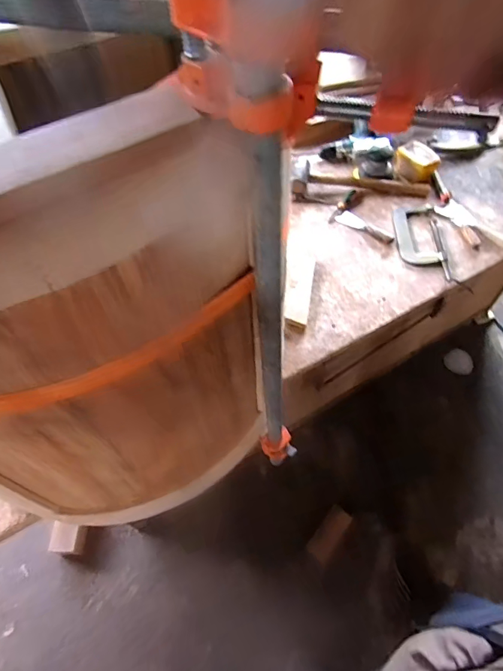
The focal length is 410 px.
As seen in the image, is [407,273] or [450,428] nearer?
[407,273]

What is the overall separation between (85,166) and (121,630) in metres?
1.473

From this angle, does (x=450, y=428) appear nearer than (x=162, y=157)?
No

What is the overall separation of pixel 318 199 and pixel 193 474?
0.788 meters

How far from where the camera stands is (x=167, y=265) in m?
0.309

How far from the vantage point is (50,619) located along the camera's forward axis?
1.271m

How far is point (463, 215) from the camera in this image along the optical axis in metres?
1.030

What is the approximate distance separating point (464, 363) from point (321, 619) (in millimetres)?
1086

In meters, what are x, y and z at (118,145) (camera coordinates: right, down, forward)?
(-0.076, -0.109, 0.237)

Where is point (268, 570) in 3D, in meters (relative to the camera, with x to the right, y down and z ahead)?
(0.053, 0.722, 1.268)

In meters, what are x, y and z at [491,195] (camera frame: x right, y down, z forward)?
(0.627, -0.367, 1.078)

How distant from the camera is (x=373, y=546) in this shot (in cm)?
130.7

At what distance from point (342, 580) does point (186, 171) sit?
1324 millimetres

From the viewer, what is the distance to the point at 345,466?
140.5cm

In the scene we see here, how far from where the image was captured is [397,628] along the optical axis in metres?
1.176

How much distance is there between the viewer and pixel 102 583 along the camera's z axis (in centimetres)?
131.9

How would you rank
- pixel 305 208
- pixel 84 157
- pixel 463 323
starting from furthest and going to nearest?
pixel 463 323 → pixel 305 208 → pixel 84 157

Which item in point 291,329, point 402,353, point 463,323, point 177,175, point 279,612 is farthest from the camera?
point 463,323

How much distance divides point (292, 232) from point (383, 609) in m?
1.111

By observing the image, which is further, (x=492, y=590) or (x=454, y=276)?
(x=492, y=590)

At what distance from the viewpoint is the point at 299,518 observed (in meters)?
1.312

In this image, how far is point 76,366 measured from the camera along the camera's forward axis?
0.327 meters

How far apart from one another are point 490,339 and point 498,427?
0.376 m
